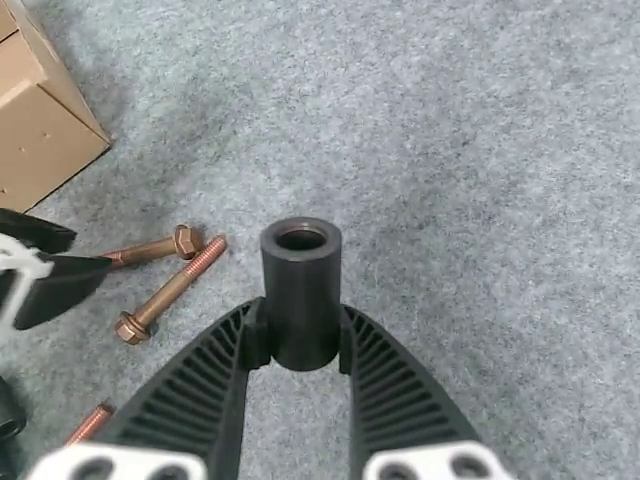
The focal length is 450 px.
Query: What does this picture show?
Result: A gripper with ribbed black fingers holds a dark hollow cylinder above a grey felt-like surface, with copper-coloured bolts, a cardboard box and part of another black tool to the left.
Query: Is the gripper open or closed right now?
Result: It is closed on an object held between its fingertips.
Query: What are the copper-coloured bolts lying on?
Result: They are lying on a grey felt-like surface.
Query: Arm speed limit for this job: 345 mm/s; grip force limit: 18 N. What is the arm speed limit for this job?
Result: The arm speed limit is 345 mm/s.
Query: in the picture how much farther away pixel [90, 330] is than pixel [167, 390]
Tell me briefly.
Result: Roughly 168 mm farther from the camera.
